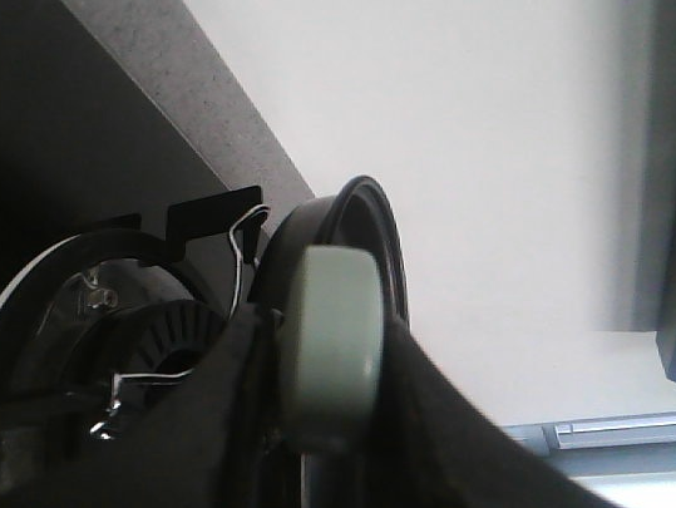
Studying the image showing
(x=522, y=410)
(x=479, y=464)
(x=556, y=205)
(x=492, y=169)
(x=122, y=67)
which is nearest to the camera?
(x=479, y=464)

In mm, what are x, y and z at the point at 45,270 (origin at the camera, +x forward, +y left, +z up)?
(228, 108, -6)

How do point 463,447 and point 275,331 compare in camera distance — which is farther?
point 275,331

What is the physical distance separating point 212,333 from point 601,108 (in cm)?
34.3

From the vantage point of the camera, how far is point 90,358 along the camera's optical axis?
0.228 metres

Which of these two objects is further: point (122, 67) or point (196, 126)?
point (196, 126)

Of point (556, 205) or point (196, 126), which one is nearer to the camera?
point (196, 126)

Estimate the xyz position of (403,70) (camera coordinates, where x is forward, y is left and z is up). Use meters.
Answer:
(0.426, -0.046, 0.128)

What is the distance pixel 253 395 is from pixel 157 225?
0.812 ft

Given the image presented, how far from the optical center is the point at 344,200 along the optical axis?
0.647 ft

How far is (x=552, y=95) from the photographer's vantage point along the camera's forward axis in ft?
1.474

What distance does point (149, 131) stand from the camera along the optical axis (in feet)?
1.096

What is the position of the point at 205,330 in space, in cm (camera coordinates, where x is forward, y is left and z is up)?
(27.3, 5.9, -3.4)

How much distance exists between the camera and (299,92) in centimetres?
44.4

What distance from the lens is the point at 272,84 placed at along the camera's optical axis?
0.437 meters

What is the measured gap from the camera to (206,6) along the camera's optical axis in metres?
0.379

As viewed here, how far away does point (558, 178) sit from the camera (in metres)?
0.535

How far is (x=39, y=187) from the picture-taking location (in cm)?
24.9

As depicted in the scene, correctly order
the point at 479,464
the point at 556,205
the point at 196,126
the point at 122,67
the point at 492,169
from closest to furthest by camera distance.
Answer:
the point at 479,464 < the point at 122,67 < the point at 196,126 < the point at 492,169 < the point at 556,205

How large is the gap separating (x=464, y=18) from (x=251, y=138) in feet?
0.572

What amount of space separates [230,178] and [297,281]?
0.319 m

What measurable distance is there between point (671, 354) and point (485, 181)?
362 millimetres

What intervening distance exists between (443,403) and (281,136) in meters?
0.418
